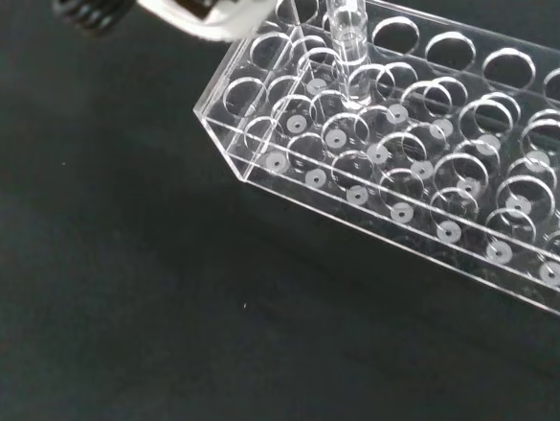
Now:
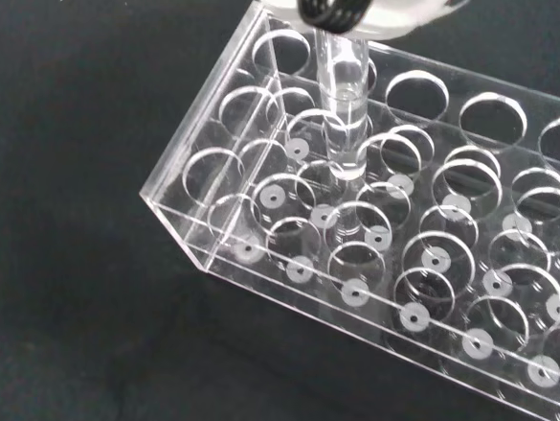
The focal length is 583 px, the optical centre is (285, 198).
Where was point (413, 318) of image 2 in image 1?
[401, 214]
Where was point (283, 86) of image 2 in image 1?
[304, 35]
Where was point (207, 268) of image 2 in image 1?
[246, 178]
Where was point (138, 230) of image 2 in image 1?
[193, 151]
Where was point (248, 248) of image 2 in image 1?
[277, 163]
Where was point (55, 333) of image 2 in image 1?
[133, 224]
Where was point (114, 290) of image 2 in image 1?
[176, 194]
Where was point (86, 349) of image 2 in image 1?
[157, 236]
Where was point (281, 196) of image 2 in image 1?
[304, 123]
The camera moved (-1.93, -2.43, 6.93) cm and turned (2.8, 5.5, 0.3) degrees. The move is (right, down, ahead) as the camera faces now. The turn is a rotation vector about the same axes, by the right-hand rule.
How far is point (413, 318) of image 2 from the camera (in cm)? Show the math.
Same point in image 1: (401, 214)
Lens distortion: small
Corrected for the turn = (401, 214) rotated by (-2.8, -5.5, -0.3) degrees = (344, 242)
Parallax in y = 242 - 318 = -76 px
Pixels from centre = 242 - 198 = 44 px
Depth = (focal length · move down - pixels from centre · move ahead) / parallax = (583 · (-2.43) - 44 · 6.93) / (-76) = (-1416.69 - 304.92) / (-76) = -1721.61 / (-76) = 22.7 cm
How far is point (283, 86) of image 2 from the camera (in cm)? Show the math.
Same point in image 1: (304, 35)
Lens distortion: small
Corrected for the turn = (304, 35) rotated by (-2.8, -5.5, -0.3) degrees = (247, 65)
Parallax in x = 247 - 283 = -36 px
Pixels from centre = 247 - 285 = -38 px
Depth = (focal length · move right - pixels from centre · move ahead) / parallax = (583 · (-1.93) - (-38) · 6.93) / (-36) = (-1125.19 - (-263.34)) / (-36) = -861.85 / (-36) = 23.9 cm
